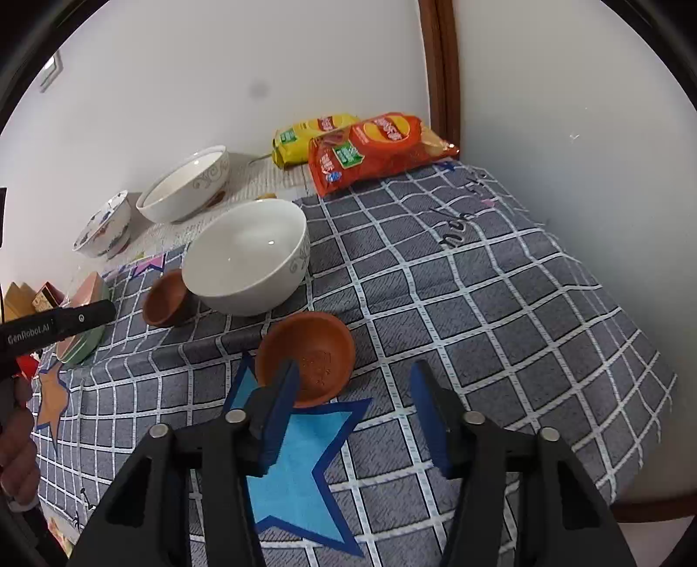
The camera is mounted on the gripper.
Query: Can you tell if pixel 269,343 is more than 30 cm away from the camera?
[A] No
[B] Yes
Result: A
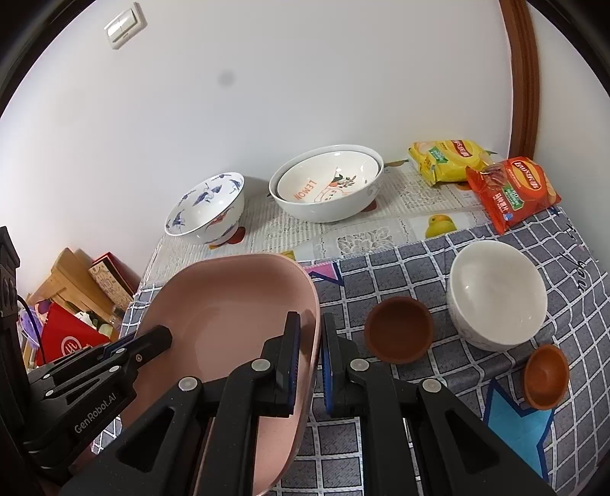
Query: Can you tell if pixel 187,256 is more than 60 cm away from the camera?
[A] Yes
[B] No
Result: B
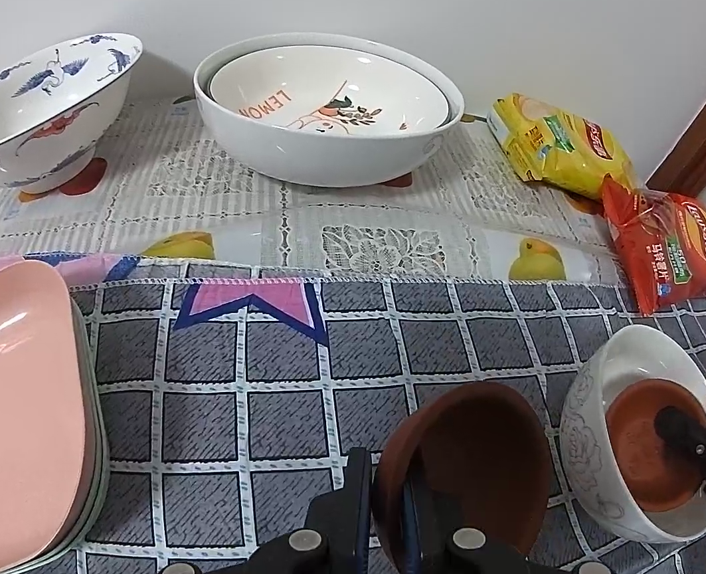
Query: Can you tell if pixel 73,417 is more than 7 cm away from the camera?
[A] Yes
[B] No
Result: A
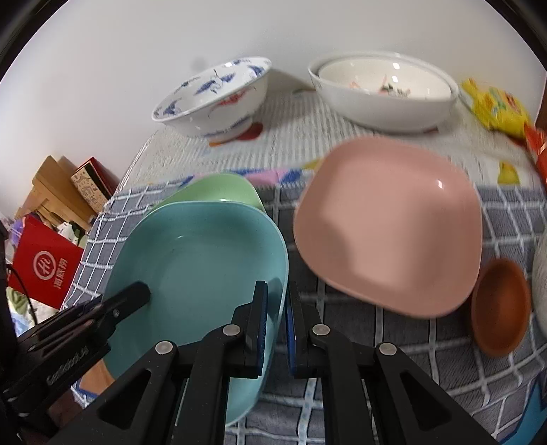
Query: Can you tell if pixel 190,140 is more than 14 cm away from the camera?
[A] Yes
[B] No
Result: A
